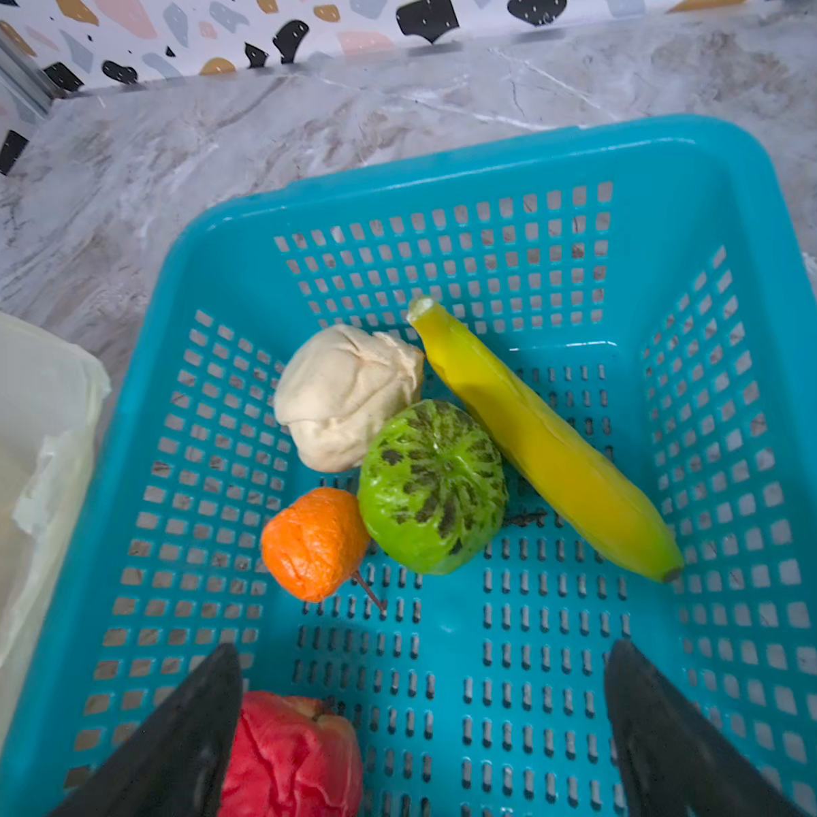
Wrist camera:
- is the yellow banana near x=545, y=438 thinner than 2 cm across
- no
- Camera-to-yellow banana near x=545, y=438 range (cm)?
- The camera depth at the yellow banana near x=545, y=438 is 22.0 cm.
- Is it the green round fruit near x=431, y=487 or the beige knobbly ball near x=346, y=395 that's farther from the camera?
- Of the green round fruit near x=431, y=487 and the beige knobbly ball near x=346, y=395, the one sitting further away is the beige knobbly ball.
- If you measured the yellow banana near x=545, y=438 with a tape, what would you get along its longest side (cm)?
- The maximum extent of the yellow banana near x=545, y=438 is roughly 15.5 cm.
